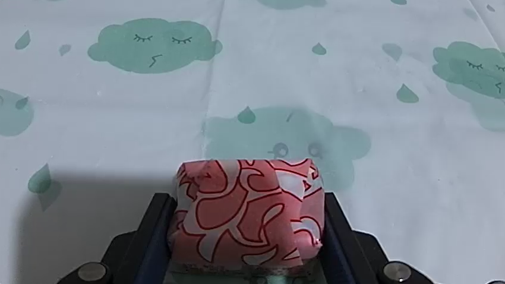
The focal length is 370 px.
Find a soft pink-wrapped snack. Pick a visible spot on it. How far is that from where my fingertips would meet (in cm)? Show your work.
Where the fingertips would meet: at (244, 205), depth ≈ 12.9 cm
Soft pink-wrapped snack: at (242, 215), depth ≈ 9.9 cm
Ahead = object depth - fingertip depth = 9.9 - 12.9 = -3.0 cm
Right of the fingertips ≈ -0.1 cm
Down from the fingertips ≈ -0.5 cm
Straight-line distance = √(ahead² + right² + down²) = √((-3.0)² + (-0.1)² + (-0.5)²) = 3.0 cm
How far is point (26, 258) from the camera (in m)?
0.113
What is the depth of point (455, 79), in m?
0.168
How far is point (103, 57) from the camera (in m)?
0.181
